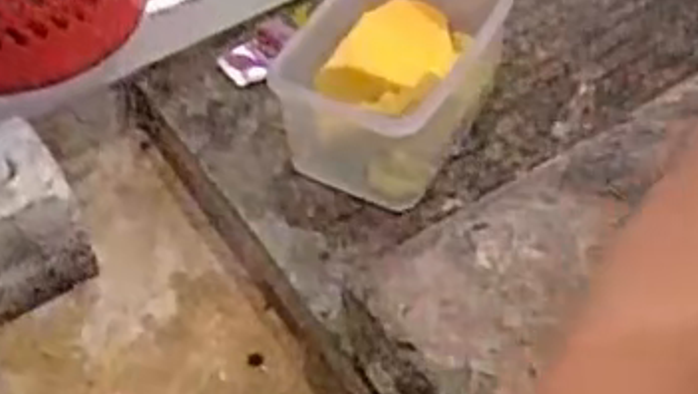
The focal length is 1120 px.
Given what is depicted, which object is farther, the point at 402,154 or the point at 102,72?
the point at 102,72

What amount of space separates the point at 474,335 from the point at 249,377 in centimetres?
26.3

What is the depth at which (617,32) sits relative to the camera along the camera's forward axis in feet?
3.037

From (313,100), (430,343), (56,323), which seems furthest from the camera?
(56,323)

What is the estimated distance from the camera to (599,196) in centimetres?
67.4

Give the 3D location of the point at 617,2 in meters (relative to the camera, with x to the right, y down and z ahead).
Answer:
(0.230, -0.166, 0.945)

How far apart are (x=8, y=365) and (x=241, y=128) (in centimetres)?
25.2

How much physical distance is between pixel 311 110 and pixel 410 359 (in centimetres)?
23.3

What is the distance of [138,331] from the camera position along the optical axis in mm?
858

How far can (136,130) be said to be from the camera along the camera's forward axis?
96.4cm

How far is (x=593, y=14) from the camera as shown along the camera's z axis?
939mm

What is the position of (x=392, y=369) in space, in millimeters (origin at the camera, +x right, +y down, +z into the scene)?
(26, 100, 646)

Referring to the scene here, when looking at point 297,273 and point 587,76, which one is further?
point 587,76

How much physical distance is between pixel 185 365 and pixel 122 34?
0.301 meters

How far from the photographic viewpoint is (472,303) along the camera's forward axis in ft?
2.088

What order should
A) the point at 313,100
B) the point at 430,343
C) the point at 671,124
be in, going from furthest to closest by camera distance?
the point at 313,100, the point at 671,124, the point at 430,343

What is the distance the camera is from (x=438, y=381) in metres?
0.609

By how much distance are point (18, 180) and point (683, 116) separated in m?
0.479

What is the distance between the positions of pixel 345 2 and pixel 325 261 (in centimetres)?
21.1

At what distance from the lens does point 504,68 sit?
0.899m

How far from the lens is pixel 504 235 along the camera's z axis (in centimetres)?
66.4

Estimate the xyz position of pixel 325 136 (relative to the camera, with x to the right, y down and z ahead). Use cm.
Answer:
(-1.7, -4.3, 80.4)

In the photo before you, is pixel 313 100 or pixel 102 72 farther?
pixel 102 72
